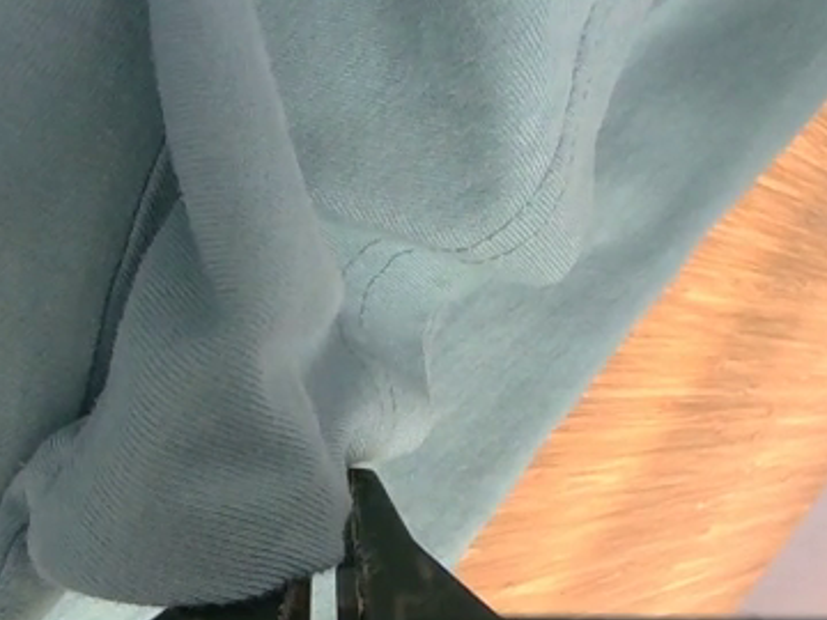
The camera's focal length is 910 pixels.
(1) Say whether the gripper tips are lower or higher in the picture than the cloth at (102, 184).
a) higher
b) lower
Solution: b
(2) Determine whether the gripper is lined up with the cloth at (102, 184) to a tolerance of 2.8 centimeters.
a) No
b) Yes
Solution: a
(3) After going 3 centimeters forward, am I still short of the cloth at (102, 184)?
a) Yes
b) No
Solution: b
